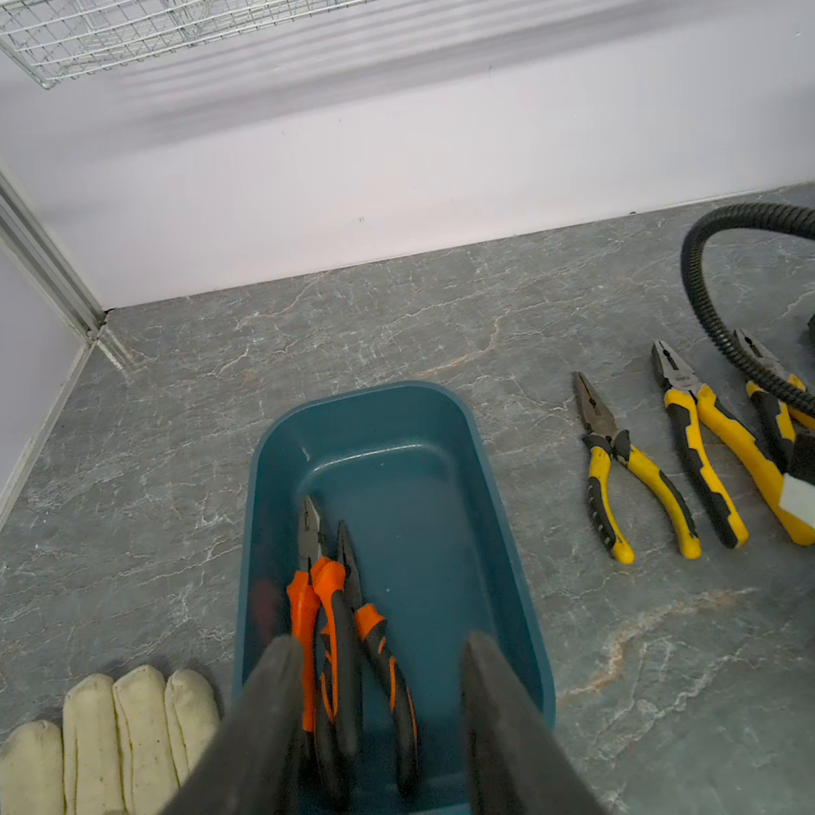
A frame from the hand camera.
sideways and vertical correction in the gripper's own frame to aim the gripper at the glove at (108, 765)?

161 mm left, 225 mm down.

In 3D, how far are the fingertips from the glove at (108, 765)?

Around 292 mm.

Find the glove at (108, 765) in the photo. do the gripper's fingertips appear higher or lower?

Higher.

